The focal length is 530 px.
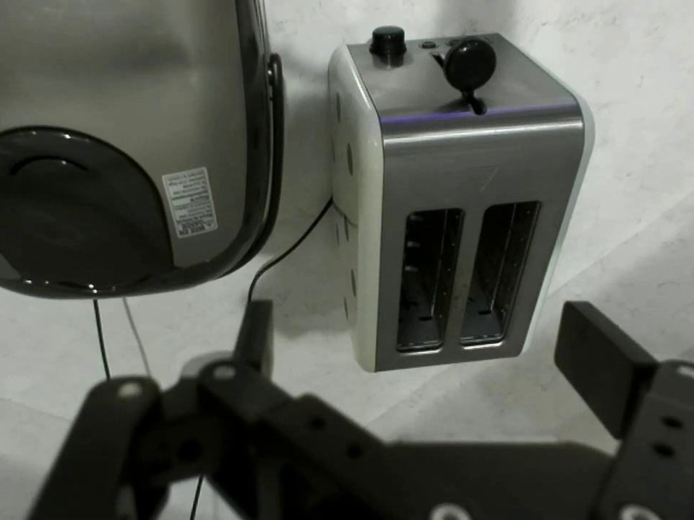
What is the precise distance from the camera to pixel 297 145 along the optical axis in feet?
1.69

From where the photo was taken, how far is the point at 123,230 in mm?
302

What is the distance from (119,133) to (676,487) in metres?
0.27

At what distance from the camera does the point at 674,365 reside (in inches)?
4.85

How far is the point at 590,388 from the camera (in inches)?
5.76

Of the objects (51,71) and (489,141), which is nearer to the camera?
(51,71)

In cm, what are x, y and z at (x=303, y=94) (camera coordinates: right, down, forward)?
(-4.1, -15.2, 48.5)

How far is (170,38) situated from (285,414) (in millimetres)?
221

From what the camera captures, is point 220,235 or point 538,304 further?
point 538,304

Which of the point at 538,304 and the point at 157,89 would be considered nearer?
the point at 157,89

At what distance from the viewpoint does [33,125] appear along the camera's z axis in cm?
25.3

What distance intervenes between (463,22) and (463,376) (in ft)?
1.56

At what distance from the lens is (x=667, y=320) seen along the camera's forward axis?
604 mm

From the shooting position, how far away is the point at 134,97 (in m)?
0.26

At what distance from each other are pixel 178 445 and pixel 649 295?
25.23 inches

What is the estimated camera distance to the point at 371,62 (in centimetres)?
40.4

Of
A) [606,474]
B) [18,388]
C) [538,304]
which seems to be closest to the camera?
[606,474]

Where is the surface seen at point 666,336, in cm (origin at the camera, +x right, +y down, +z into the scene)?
(34.6, 8.4, 60.0)

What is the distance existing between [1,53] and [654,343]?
64.7cm

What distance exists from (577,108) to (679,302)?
363mm

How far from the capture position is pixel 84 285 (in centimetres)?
33.3

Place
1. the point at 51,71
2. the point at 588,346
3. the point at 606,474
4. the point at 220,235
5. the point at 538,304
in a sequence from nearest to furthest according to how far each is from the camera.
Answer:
the point at 606,474, the point at 588,346, the point at 51,71, the point at 220,235, the point at 538,304

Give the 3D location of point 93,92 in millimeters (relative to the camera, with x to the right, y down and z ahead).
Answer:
(-123, -82, 251)
